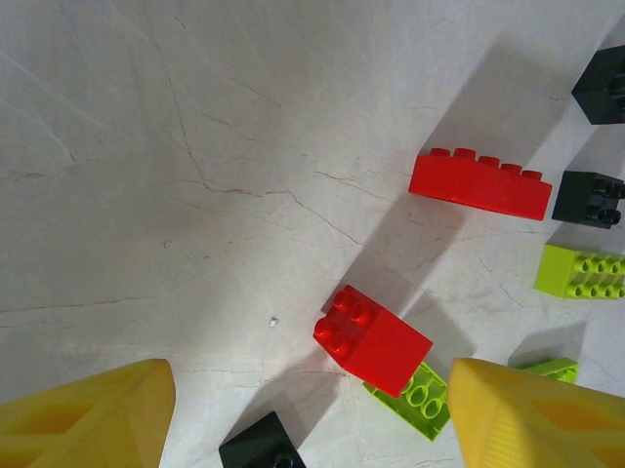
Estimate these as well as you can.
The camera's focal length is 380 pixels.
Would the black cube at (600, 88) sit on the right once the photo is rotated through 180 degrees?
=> no
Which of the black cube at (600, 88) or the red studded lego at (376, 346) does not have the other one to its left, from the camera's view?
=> the red studded lego
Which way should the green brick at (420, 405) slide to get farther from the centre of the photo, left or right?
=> right
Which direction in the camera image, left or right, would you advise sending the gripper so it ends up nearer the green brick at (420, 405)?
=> right
